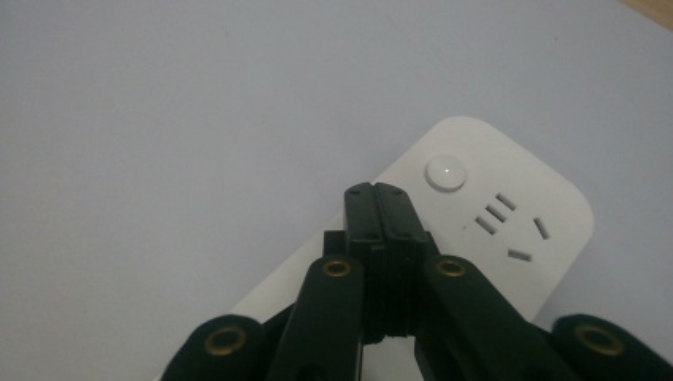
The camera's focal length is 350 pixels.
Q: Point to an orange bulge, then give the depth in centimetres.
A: Not in this picture
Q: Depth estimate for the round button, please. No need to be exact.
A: 12 centimeters
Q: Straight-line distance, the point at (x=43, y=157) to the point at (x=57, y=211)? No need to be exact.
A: 3 centimeters
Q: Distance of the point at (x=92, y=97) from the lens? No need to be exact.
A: 18 centimeters
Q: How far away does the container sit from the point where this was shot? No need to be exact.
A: Not found
